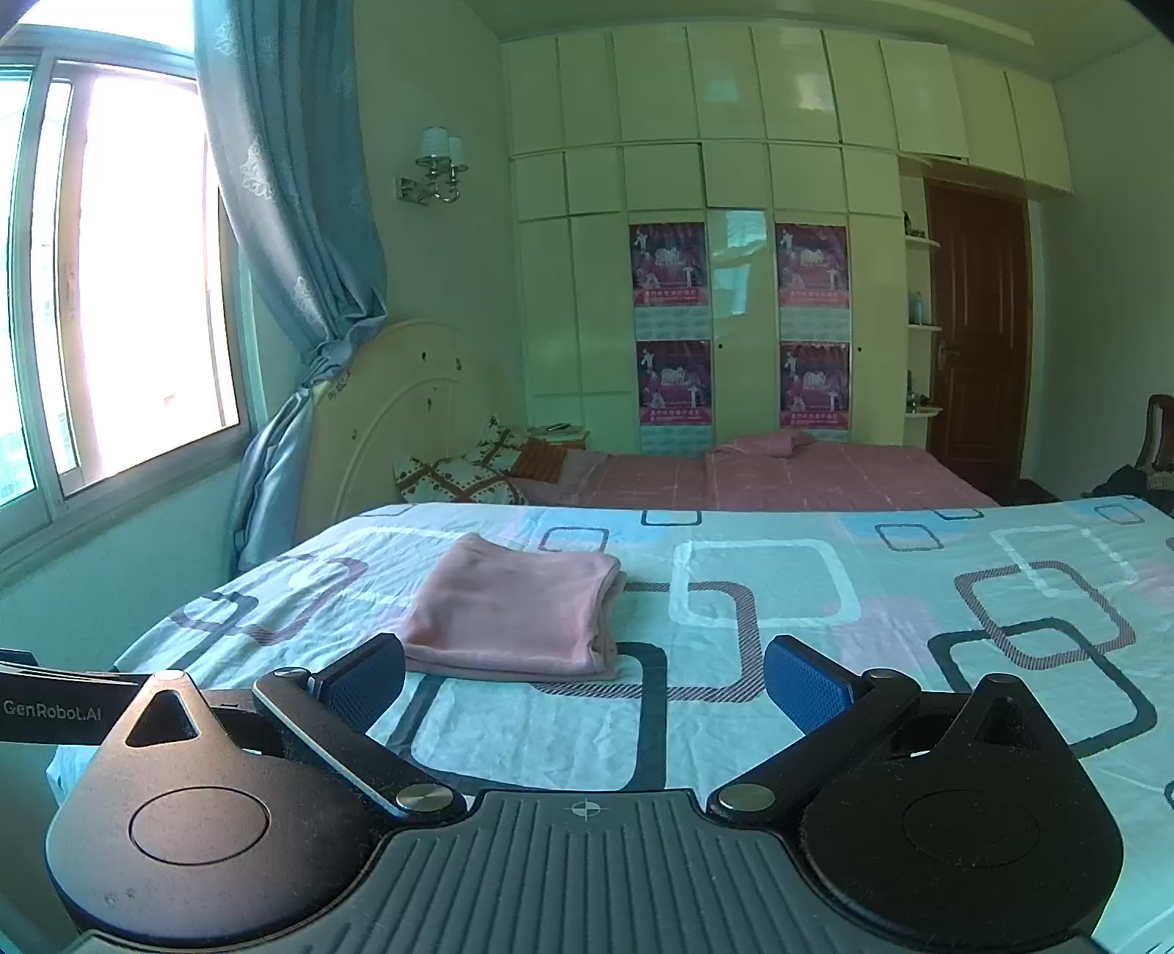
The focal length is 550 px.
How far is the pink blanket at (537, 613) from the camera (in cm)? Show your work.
Physical size ≈ 21.7 cm
Edge pixels: (415, 599), (607, 621)
Size in pixels = √((607 - 415)² + (621 - 599)²) = 193 px
Depth = focal length · physical size / size in pixels = 550 · 21.7 / 193 = 61.8 cm
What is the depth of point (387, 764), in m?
0.062
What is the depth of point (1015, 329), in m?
2.696
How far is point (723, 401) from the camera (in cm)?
279.5
